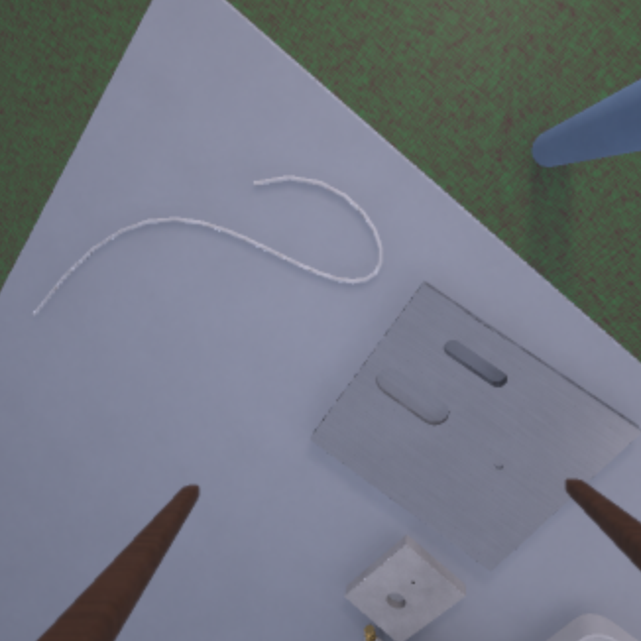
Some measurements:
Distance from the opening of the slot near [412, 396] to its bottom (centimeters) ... 0.6
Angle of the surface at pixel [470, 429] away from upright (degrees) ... 90
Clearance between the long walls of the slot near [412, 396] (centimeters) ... 2.7
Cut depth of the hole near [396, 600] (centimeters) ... 0.9
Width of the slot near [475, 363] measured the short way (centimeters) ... 1.6
